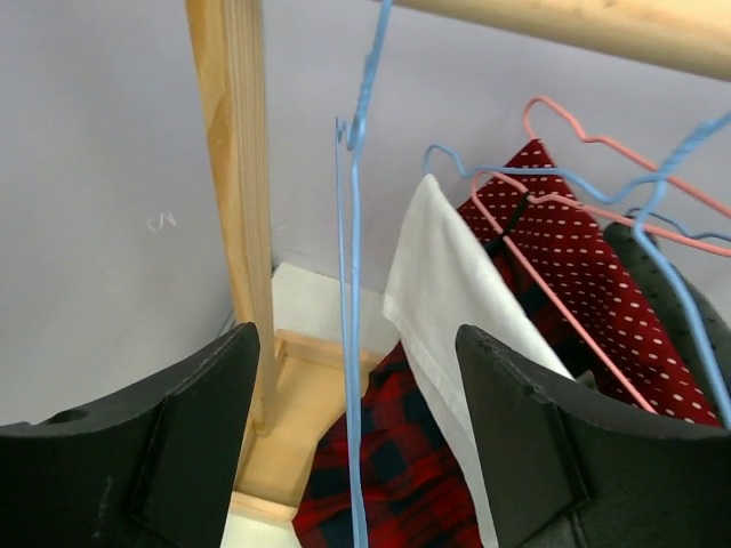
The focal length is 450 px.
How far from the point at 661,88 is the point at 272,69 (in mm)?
406

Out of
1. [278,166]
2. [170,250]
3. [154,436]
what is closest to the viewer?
[154,436]

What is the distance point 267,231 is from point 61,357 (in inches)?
8.66

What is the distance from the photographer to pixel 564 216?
373 mm

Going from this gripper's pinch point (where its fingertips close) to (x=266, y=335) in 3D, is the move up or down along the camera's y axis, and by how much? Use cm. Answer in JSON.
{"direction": "down", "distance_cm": 3.5}

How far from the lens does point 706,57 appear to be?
0.18 m

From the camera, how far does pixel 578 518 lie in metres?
0.07

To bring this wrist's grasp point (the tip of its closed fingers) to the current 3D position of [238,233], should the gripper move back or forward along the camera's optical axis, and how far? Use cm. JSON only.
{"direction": "forward", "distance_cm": 14.0}

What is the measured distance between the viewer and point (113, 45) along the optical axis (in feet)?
1.07

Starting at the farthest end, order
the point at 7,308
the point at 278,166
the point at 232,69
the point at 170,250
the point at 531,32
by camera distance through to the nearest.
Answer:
the point at 278,166 → the point at 170,250 → the point at 7,308 → the point at 232,69 → the point at 531,32

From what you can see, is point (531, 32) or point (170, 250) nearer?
point (531, 32)

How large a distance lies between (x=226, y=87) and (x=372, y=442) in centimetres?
44.6

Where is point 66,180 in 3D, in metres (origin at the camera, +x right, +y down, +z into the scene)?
(-0.222, -0.072, 0.325)

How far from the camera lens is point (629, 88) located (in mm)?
423

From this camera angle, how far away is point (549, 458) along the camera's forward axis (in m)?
0.08

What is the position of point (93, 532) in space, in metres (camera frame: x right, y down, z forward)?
(-0.039, 0.036, 0.063)

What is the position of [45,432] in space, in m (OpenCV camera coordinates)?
(-0.045, 0.021, 0.061)

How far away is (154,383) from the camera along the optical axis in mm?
94

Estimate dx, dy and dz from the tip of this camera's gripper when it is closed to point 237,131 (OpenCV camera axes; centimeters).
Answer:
(-7.0, -10.0, 9.4)

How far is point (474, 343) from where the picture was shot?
13.3 cm

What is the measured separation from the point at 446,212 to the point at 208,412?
0.32m

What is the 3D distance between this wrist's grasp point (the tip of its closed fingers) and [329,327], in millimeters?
576

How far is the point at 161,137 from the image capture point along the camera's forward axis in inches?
16.30

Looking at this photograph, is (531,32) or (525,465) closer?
(525,465)

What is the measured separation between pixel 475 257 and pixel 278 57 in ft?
1.09

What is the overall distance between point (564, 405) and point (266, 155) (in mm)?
251

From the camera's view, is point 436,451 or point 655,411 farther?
point 436,451
